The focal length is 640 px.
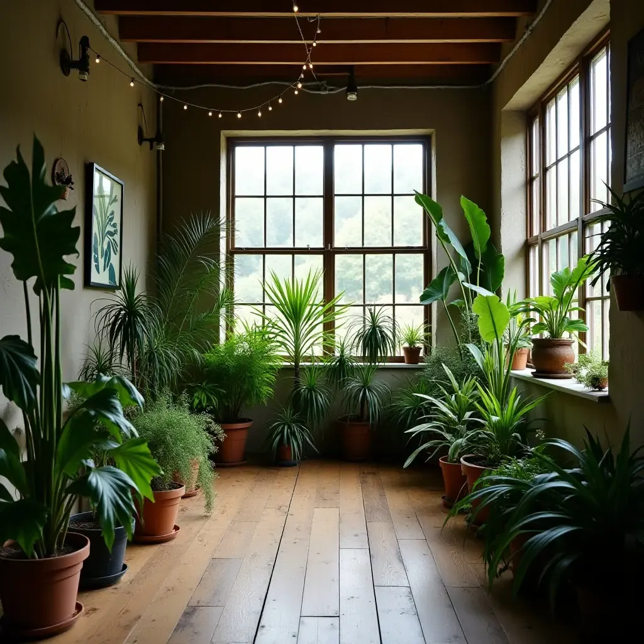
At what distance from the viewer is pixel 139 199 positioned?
5.24 meters

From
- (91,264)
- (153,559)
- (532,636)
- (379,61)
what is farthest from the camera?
(379,61)

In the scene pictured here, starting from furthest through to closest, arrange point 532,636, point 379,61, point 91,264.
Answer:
point 379,61 > point 91,264 > point 532,636

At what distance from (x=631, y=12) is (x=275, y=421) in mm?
3969

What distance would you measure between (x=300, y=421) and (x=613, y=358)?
2.82m

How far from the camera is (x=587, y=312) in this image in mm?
4055

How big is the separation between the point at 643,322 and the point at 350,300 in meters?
3.25

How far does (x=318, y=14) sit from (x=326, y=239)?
2041 millimetres

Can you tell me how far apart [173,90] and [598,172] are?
3.70 m

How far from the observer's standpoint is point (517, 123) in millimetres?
5234

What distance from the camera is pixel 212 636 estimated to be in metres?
2.45

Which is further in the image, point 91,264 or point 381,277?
point 381,277

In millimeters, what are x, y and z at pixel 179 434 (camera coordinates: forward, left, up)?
(3547, 784, -618)

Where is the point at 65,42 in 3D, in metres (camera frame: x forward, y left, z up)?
(3.80, 1.51, 1.65)

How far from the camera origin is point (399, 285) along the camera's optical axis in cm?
587

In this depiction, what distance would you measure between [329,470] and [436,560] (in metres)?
2.02

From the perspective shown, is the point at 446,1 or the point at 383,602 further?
the point at 446,1

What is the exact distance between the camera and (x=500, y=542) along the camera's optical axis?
2.47 m

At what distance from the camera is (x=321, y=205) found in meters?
5.93

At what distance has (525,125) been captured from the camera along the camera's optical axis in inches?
206

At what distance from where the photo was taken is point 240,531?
12.1 feet

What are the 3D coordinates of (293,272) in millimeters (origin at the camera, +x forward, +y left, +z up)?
(5887, 261, 451)
